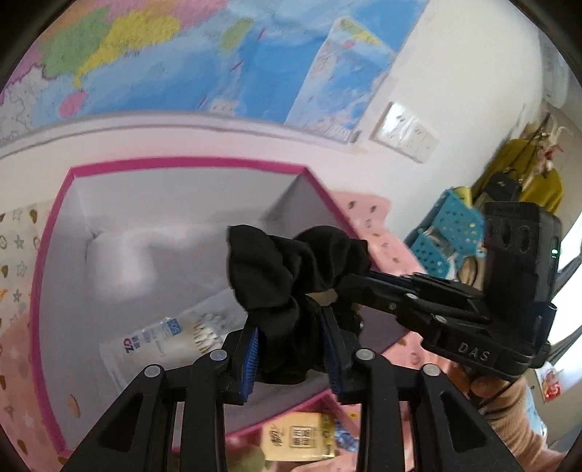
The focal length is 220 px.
How far apart, point to point, are the yellow packet at pixel (298, 439) and the pink-rimmed white box at pixel (182, 203)?
A) 273mm B) 186mm
A) 273mm
Depth to the yellow packet at pixel (298, 439), please.
A) 68mm B) 32mm C) 144mm
C) 144mm
What depth would a depth sensor at the camera report for the pink-rimmed white box at pixel (182, 203)?
A) 236mm B) 387mm
A) 236mm
Could you check which is nearer to the camera, point (349, 137) or point (170, 84)?
A) point (170, 84) B) point (349, 137)
A) point (170, 84)
